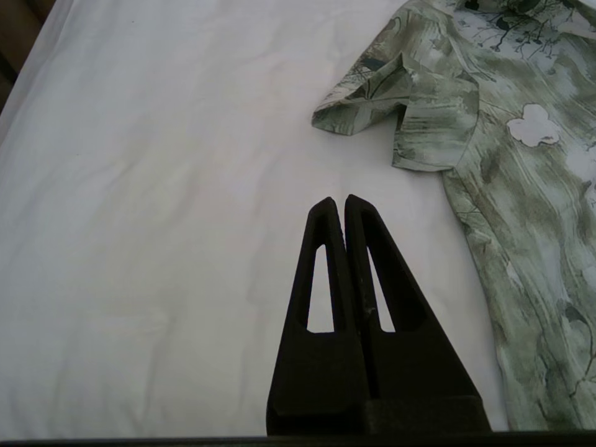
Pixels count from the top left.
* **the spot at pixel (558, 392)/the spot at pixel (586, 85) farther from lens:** the spot at pixel (586, 85)
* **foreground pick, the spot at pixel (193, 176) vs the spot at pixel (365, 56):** the spot at pixel (193, 176)
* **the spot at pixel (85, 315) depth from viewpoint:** 28 cm
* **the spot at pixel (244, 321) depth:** 26 cm
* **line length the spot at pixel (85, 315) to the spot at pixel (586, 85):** 45 cm
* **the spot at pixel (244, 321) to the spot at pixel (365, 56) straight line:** 28 cm
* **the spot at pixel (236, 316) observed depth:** 27 cm
